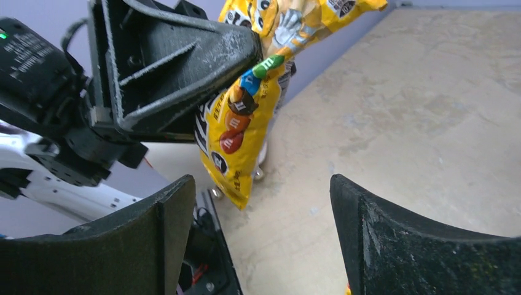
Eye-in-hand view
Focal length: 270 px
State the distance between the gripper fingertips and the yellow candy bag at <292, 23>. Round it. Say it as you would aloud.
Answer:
Three inches.
